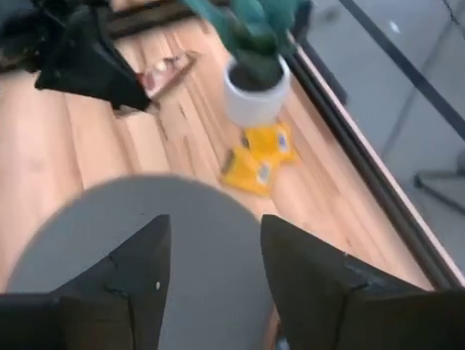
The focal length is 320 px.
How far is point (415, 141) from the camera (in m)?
1.392
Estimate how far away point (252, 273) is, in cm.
40.6
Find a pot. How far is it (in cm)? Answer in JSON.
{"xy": [252, 106], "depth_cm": 45.9}
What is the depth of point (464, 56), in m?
1.579
